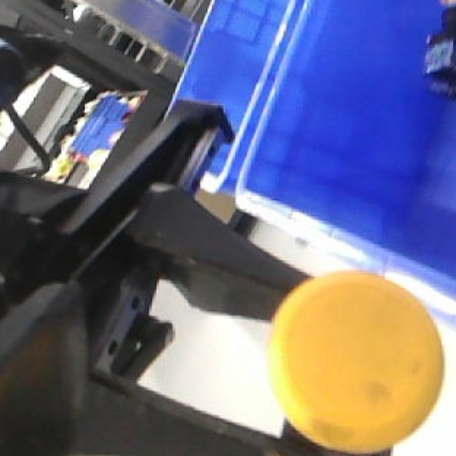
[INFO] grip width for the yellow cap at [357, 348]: 4 cm
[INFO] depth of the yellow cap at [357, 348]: 16 cm
